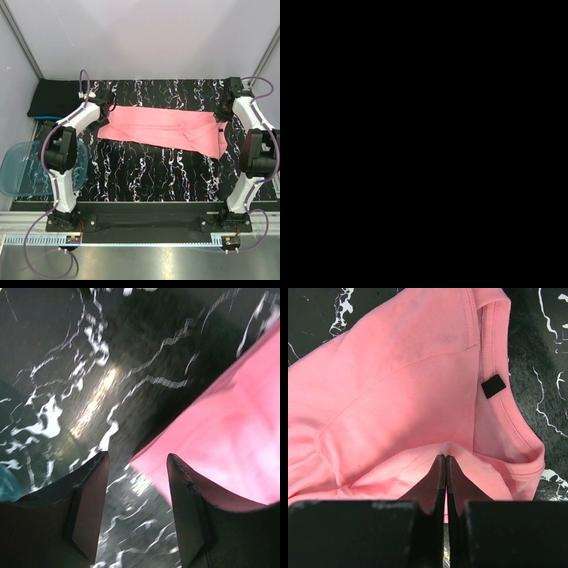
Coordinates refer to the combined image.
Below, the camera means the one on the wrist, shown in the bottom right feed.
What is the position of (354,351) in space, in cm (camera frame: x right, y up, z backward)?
(-6.8, 7.1, -22.0)

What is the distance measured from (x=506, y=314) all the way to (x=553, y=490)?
19.2 cm

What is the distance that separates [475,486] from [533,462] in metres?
0.153

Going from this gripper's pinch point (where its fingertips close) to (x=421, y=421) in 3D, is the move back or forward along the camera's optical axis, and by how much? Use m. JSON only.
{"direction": "forward", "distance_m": 0.089}

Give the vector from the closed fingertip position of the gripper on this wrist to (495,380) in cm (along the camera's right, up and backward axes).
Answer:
(5.1, 6.5, -5.8)

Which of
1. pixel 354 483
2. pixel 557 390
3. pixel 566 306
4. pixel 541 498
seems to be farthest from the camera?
pixel 354 483

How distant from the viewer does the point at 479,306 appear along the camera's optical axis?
0.182m

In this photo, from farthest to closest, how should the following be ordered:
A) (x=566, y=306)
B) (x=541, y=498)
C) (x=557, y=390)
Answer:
(x=541, y=498), (x=557, y=390), (x=566, y=306)

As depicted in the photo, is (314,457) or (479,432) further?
(314,457)

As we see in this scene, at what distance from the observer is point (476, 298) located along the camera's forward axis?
18.0 cm

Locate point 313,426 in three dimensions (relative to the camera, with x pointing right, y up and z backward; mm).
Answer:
(-126, 2, -263)

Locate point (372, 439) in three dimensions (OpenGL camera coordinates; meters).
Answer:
(-0.060, -0.013, -0.256)

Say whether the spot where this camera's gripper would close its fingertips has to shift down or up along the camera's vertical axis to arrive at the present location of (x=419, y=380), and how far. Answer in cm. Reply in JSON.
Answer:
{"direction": "up", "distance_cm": 6.6}

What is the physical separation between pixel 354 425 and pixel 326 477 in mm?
90

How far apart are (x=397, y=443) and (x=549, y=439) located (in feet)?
0.525

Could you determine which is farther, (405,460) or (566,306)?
(405,460)

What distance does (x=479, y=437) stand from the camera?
0.771ft

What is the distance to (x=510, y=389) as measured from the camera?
0.699 ft

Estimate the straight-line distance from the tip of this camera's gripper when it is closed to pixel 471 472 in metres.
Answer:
0.076

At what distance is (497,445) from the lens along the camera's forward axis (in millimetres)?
233

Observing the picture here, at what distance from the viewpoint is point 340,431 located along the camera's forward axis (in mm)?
257

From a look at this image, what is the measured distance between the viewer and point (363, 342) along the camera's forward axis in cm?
21.5

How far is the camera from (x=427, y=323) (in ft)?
0.645

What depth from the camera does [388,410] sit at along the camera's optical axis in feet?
0.787

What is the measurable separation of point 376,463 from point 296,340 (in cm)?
14.9

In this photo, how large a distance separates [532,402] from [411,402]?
11.9 cm

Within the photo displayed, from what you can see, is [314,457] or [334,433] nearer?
[334,433]
